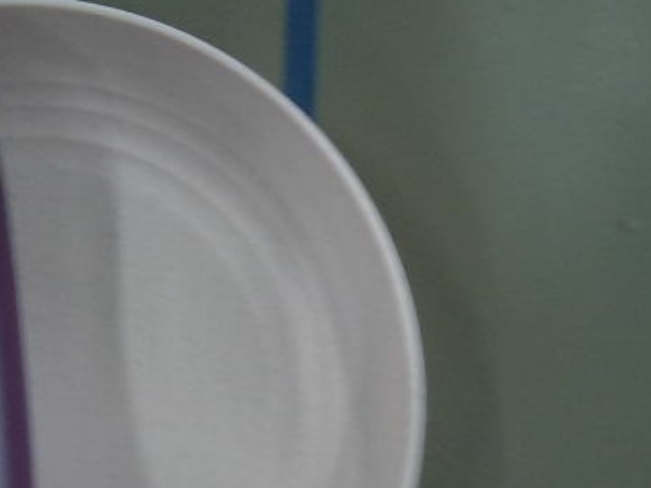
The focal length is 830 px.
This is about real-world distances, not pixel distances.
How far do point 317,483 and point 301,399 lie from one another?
0.024 m

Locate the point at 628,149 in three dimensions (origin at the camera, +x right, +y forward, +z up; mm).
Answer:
(91, 255, 28)

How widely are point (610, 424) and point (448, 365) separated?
5.1 cm

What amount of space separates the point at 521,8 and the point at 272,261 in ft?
0.354

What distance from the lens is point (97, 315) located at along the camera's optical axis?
0.790 feet

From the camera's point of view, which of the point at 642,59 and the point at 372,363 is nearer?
the point at 372,363

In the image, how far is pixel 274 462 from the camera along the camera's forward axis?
9.30 inches

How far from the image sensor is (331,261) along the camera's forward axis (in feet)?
0.773

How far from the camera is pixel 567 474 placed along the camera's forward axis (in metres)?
0.242

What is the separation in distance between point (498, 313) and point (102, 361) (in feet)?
0.384

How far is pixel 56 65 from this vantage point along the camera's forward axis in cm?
23.6

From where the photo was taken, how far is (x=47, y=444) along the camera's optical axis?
0.774 feet

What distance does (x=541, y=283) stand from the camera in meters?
0.249

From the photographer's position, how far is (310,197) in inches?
9.25

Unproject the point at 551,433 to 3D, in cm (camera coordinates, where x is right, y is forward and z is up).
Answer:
(6.7, 24.3, -5.6)

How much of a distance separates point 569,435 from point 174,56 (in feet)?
0.514

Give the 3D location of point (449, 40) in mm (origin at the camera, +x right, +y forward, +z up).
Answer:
(37, 257, 61)

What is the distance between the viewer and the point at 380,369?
23.1 cm

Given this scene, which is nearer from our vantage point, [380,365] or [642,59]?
[380,365]

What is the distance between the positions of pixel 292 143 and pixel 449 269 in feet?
0.196

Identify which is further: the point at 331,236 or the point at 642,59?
the point at 642,59
